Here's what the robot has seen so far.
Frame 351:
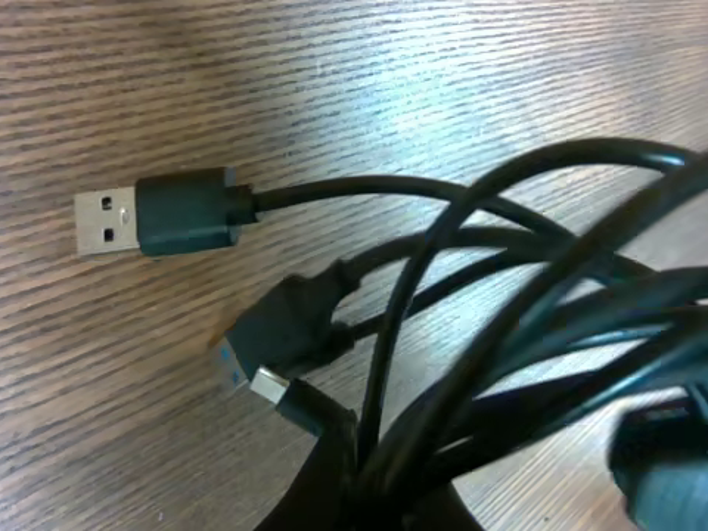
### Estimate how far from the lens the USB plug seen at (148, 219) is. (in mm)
~101 millimetres

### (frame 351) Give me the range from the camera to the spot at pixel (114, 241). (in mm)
~101 millimetres

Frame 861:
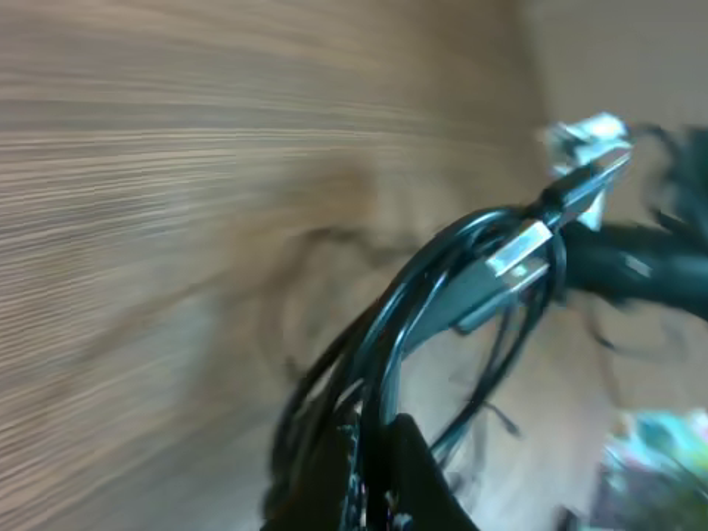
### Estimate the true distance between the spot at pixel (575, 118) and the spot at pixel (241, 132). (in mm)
~718 millimetres

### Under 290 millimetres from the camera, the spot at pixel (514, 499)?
no

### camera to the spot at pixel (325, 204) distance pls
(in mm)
~345 millimetres

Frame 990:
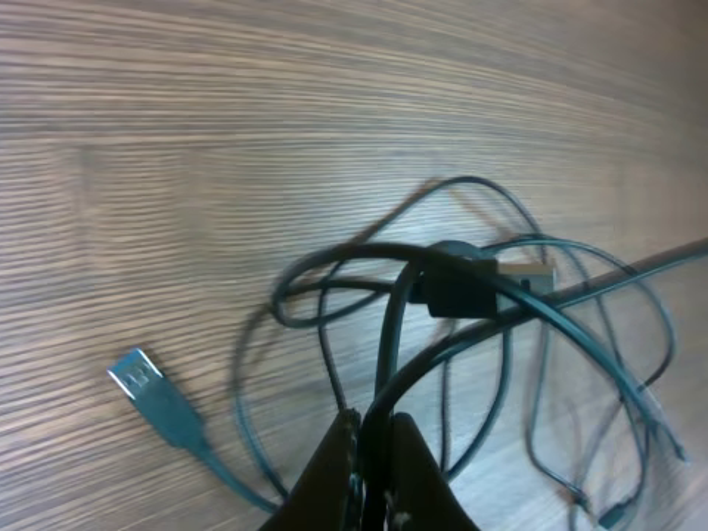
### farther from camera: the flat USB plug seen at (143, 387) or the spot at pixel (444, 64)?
the spot at pixel (444, 64)

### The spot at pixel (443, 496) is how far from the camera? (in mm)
~61 millimetres

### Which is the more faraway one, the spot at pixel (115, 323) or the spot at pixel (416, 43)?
the spot at pixel (416, 43)

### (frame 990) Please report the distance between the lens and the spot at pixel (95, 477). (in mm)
~169 millimetres

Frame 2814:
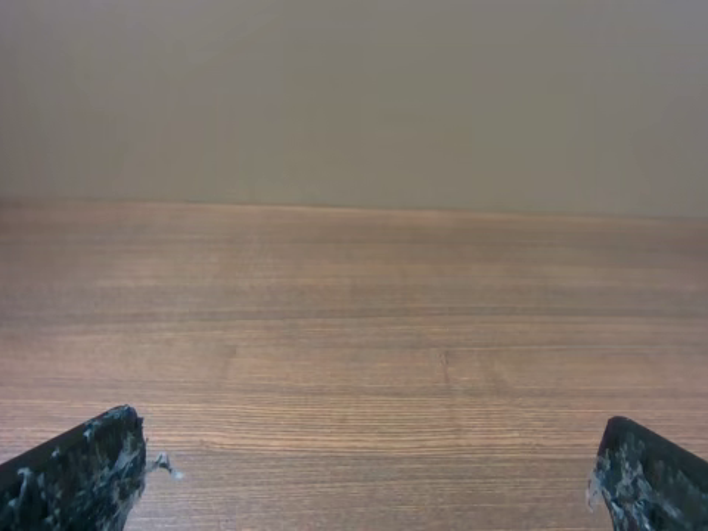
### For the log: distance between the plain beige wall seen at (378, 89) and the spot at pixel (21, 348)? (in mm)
~431 millimetres

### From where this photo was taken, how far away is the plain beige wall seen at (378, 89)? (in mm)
~558 millimetres

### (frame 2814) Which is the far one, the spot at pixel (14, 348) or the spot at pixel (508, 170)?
the spot at pixel (508, 170)

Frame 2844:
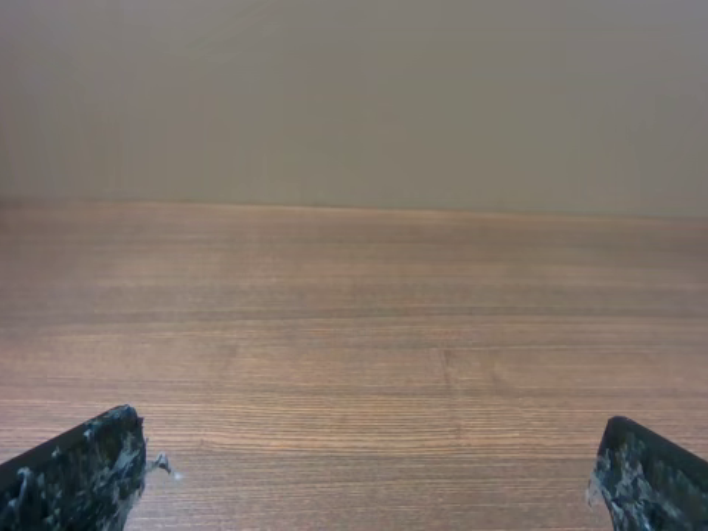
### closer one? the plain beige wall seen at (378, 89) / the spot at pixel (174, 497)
the spot at pixel (174, 497)

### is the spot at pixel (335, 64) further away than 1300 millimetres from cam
no

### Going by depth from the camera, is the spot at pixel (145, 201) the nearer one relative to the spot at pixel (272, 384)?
no

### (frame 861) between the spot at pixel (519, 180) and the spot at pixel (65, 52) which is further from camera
the spot at pixel (519, 180)

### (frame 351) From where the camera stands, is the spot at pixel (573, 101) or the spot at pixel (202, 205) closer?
the spot at pixel (202, 205)

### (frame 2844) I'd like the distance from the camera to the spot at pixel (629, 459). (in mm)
~83 millimetres

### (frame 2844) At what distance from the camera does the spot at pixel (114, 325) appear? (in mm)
~403 millimetres

